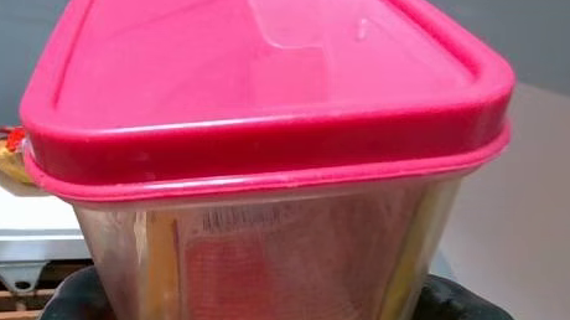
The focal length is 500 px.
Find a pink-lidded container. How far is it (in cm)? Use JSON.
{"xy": [260, 124], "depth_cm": 5.6}
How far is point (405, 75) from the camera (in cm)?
6.6
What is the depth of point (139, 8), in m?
0.094
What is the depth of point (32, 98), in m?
0.064
